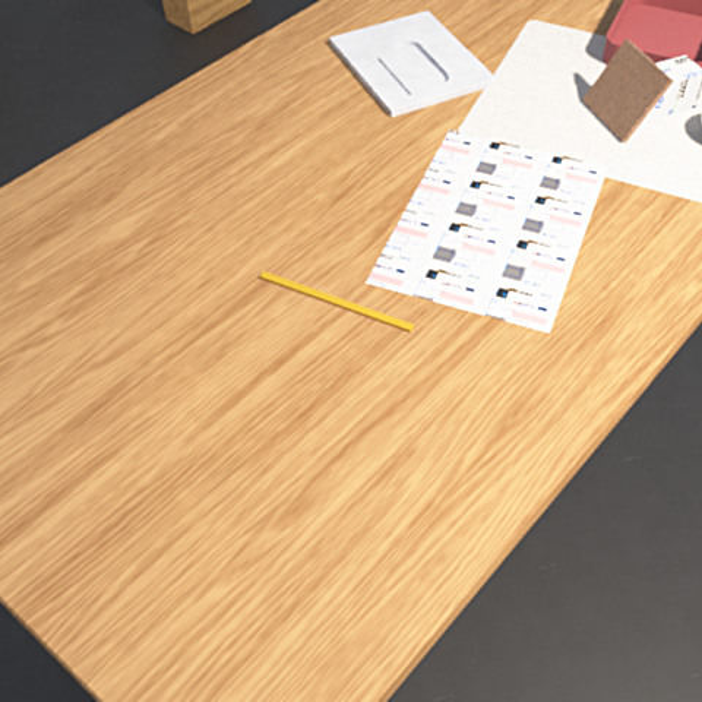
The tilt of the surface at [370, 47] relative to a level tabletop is 0°.
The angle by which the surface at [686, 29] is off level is 0°.
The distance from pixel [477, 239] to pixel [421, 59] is 37.2 cm.
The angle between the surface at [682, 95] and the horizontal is 90°.
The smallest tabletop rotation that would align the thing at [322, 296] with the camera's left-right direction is 27°.
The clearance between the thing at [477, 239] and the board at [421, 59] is 5.9 cm.
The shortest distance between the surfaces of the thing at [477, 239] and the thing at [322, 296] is 3.6 cm.
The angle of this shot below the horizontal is 50°.
